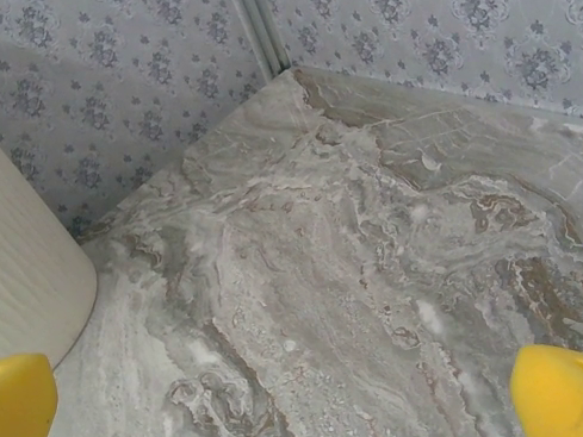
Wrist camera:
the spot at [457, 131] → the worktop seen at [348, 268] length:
20 centimetres
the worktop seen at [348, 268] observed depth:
42 centimetres
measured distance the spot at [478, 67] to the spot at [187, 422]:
47 centimetres
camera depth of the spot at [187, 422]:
37 centimetres
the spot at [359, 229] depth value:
45 centimetres
